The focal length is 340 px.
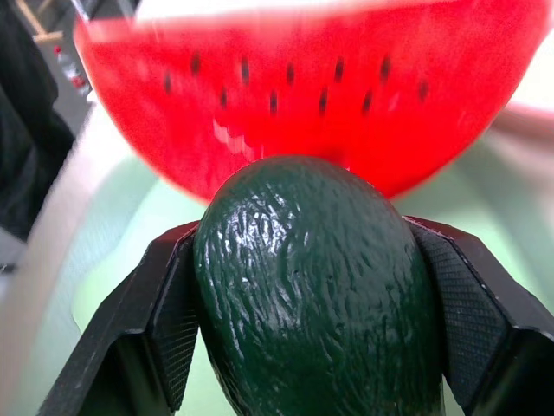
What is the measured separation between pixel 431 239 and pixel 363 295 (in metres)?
0.025

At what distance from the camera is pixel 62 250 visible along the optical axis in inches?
6.53

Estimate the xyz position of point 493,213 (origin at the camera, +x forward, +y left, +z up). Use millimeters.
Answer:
(139, -91, -2)

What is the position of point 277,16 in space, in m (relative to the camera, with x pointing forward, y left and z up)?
(0.106, -0.002, 0.060)

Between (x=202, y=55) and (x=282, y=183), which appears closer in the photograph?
(x=282, y=183)

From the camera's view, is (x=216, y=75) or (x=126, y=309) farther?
(x=216, y=75)

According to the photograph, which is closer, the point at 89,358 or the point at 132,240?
the point at 89,358

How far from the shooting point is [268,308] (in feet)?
0.205

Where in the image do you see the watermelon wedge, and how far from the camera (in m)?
(303, 94), 0.117 m

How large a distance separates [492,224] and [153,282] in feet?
0.436

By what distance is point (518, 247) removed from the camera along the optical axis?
12.9cm

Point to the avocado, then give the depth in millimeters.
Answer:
(317, 294), 62 millimeters

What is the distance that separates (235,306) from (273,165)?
0.034m

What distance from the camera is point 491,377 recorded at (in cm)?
5.8

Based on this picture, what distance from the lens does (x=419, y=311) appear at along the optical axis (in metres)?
0.065

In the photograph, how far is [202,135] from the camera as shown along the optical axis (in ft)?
0.428

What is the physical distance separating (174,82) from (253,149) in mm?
37

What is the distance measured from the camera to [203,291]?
2.76 inches

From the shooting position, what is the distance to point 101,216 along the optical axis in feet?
0.572
